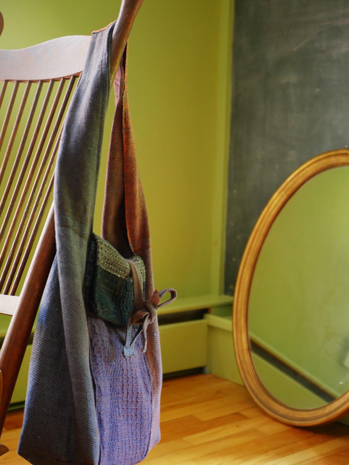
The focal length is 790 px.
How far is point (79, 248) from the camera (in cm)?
114.3
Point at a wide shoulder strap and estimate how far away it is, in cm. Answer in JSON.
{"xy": [126, 186], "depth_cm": 127.1}
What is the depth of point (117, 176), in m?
1.266
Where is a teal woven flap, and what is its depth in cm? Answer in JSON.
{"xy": [111, 281], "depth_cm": 118.6}
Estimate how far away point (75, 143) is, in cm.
114.1
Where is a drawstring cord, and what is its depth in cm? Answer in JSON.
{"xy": [142, 312], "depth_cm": 121.1}
